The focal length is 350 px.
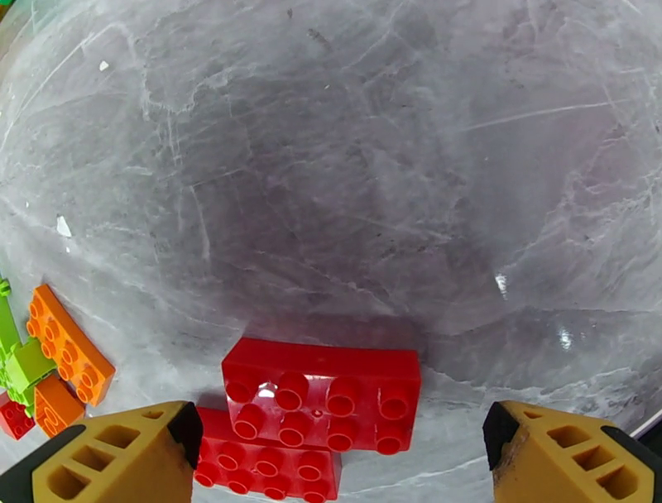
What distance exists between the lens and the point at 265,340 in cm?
11.9

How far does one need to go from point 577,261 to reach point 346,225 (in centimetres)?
8.3

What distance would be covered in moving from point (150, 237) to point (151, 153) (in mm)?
31

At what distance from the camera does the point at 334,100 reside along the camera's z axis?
100mm

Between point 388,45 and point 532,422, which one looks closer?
point 532,422

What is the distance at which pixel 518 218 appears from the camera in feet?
0.330

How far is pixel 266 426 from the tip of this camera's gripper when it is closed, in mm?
32

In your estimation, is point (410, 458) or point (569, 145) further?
point (410, 458)

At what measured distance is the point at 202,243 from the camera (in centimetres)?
11.4

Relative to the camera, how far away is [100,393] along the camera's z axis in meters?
0.129

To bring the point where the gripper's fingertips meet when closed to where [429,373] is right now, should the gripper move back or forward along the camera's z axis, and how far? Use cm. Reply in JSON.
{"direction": "forward", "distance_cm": 2.5}

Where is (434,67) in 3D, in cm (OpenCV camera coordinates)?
(3.0, -5.8, 9.4)

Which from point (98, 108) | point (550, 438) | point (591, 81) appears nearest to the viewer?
point (550, 438)

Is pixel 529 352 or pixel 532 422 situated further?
pixel 529 352

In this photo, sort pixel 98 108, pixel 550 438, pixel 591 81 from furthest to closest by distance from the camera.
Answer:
pixel 98 108, pixel 591 81, pixel 550 438

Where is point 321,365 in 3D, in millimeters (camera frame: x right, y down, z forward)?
(-6, 35, 104)

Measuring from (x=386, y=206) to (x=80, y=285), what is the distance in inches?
5.52

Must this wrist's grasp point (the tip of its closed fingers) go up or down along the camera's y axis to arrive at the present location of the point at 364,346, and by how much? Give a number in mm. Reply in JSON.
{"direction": "up", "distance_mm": 17}

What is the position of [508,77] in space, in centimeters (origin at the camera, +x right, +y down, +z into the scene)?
(5.5, -5.7, 9.1)

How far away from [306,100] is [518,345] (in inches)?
4.34

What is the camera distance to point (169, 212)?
0.371 ft

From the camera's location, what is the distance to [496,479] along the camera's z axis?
7.7cm

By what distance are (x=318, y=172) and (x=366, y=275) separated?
3.6 cm

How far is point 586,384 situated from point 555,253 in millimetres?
64

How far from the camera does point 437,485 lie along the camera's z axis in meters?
0.127

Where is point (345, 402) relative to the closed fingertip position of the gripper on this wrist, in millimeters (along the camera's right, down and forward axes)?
(0, -4, 8)

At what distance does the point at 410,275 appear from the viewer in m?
0.108
